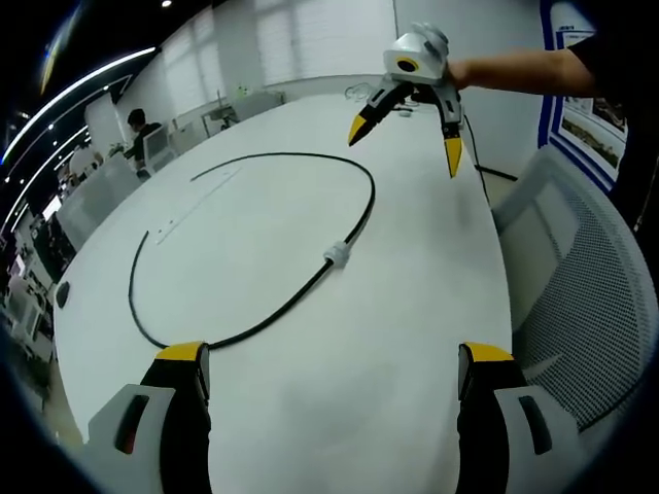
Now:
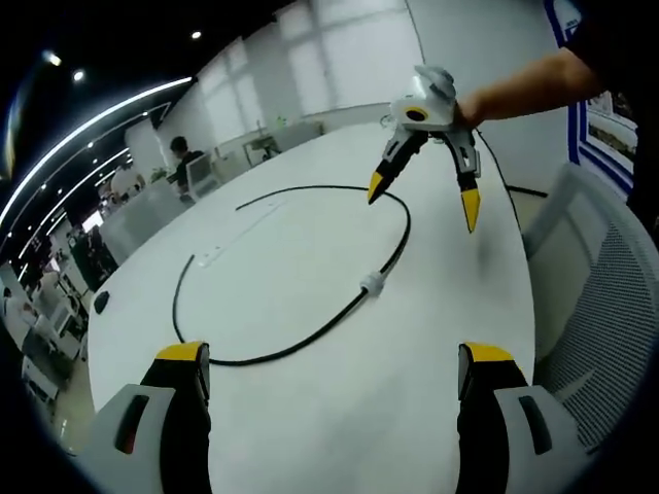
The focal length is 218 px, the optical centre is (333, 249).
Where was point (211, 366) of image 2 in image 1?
hidden
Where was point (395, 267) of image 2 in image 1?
[361, 235]
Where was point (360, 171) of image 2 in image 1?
[322, 139]
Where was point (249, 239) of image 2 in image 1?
[204, 210]
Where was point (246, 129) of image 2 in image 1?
[206, 99]
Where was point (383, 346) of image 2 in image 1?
[353, 321]
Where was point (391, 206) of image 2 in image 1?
[355, 173]
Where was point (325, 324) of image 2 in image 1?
[288, 299]
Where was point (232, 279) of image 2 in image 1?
[187, 254]
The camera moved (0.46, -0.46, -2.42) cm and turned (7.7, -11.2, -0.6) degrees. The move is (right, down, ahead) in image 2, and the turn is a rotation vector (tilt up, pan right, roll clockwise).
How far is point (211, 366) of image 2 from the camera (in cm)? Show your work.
Same point in image 1: hidden, so can't triangulate
Depth ≈ 22.7 cm
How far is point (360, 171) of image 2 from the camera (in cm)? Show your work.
Same point in image 1: (322, 139)
Lens distortion: too large to triangulate
Depth ≈ 68.5 cm
